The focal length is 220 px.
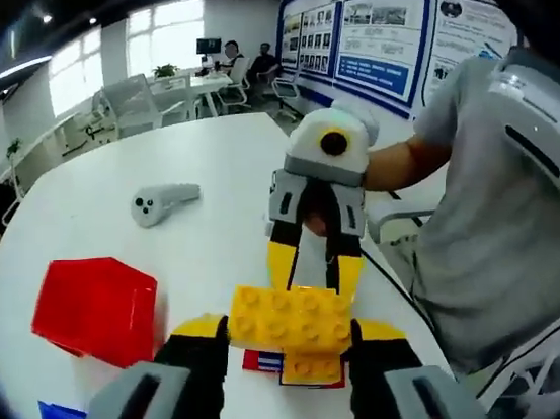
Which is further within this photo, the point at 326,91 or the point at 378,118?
the point at 326,91

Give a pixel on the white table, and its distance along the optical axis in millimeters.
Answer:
(207, 163), 482 millimeters

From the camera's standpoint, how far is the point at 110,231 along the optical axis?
12.12 inches

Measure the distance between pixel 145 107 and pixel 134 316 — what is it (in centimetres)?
144.5

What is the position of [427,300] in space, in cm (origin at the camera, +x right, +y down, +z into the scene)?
(27.3, 16.3, 29.8)

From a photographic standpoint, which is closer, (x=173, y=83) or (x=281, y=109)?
(x=173, y=83)

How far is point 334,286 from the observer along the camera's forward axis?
149mm

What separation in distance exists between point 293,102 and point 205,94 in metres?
1.77

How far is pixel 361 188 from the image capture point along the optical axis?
207mm

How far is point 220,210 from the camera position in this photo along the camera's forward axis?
1.184 feet

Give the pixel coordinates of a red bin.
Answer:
(95,310)

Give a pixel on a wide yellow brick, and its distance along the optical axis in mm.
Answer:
(291,317), 97 mm

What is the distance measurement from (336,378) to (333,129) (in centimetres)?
17.6

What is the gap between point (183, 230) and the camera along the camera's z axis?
0.32m

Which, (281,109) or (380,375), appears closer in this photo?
(380,375)

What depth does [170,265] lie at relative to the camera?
27.0 cm

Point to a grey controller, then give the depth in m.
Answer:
[161, 201], 0.326 m

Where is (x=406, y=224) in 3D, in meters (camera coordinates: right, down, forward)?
(0.947, 0.099, 1.399)

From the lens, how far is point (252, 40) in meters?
3.17

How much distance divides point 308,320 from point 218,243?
9.30 inches

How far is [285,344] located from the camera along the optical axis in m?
0.09
